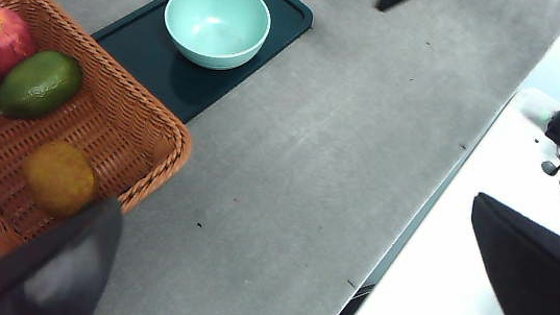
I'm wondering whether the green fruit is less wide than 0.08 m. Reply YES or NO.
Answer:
YES
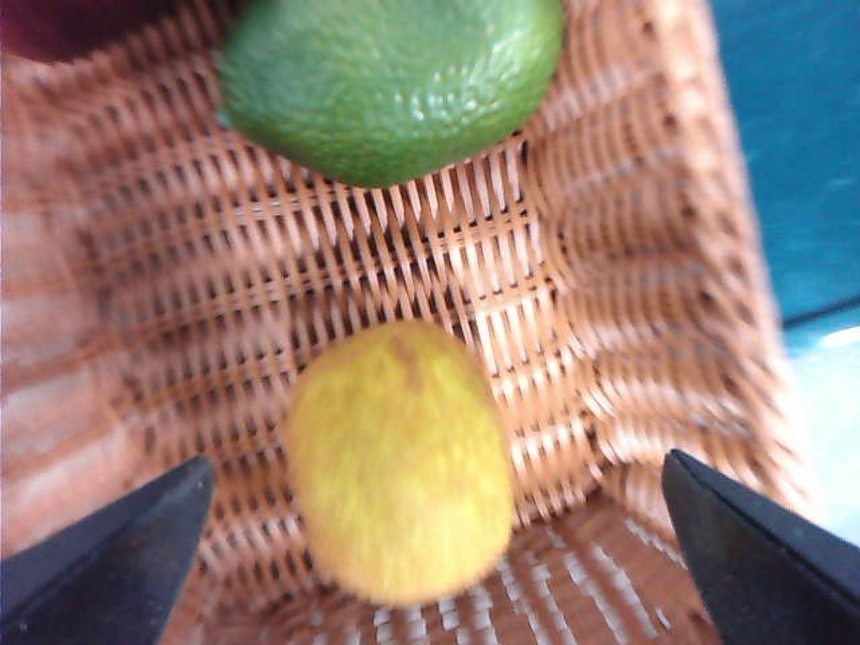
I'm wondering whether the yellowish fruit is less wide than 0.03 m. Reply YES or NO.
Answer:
NO
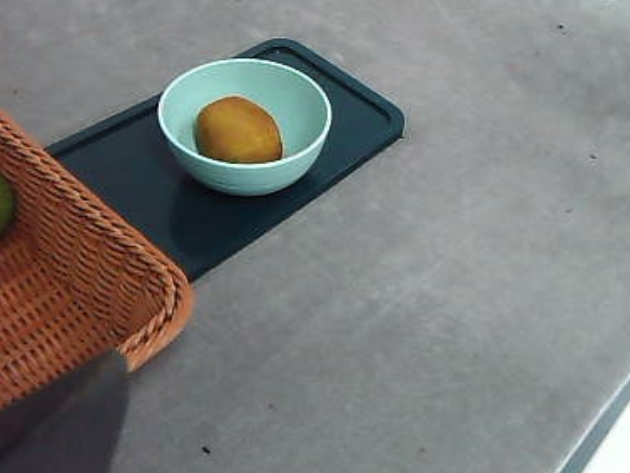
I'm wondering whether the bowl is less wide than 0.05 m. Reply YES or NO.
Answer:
NO
